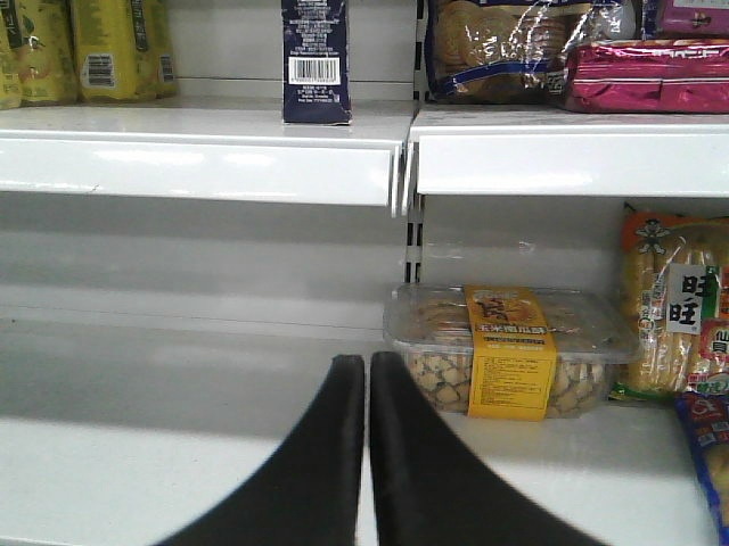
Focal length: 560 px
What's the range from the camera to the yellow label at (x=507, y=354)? It's roughly 51.4 centimeters from the lens.
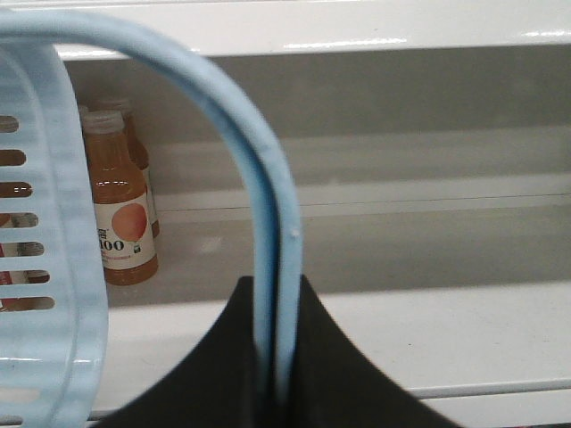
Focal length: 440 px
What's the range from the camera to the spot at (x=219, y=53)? It's roughly 26.6 centimeters from the lens.
